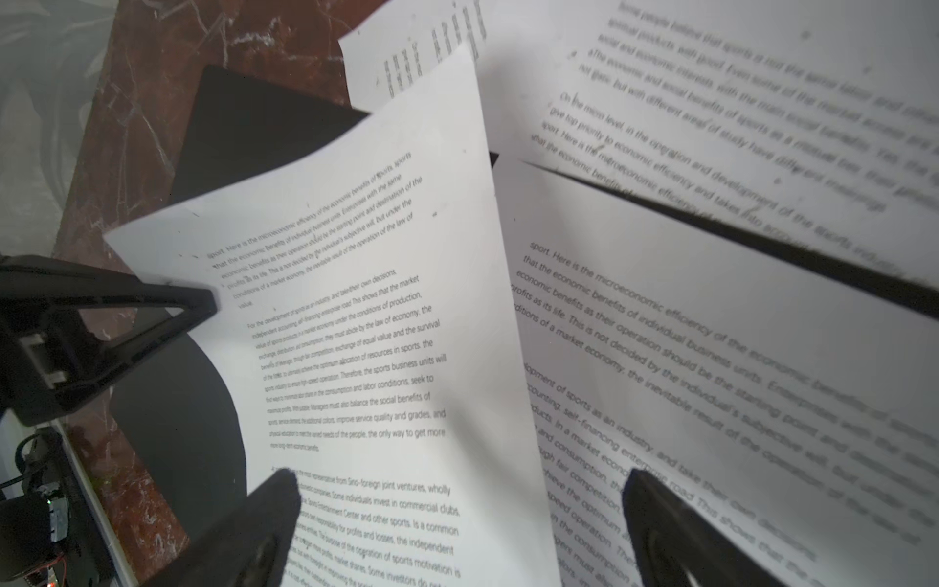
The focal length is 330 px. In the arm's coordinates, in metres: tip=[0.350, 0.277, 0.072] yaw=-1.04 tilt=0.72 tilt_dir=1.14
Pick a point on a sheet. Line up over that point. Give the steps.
Sheet: at (360, 337)
Going straight down, the gripper lands at: (512, 432)
Gap right in the image ~ -0.076 m
Gap up in the image ~ 0.039 m
Image right, in the arm's axes = (cos(yaw), sin(yaw)) = (cos(-1.04), sin(-1.04)) = (0.506, -0.862)
Image up, in the arm's axes = (-sin(yaw), cos(yaw)) = (0.862, 0.506)
Move = gap right * image right + gap up * image up = -0.076 * (0.506, -0.862) + 0.039 * (0.862, 0.506) = (-0.005, 0.085) m
New position = tip + move = (0.350, 0.277) + (-0.005, 0.085) = (0.345, 0.362) m
Length of the move = sqrt((-0.005)**2 + 0.085**2) = 0.085 m
Already lined up (within 0.02 m)? 0.085 >= 0.02, so no
